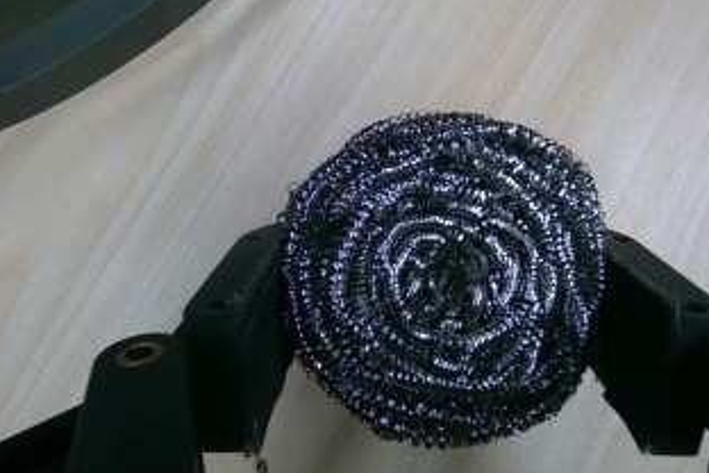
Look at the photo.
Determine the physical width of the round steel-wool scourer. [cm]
Approx. 5.3 cm

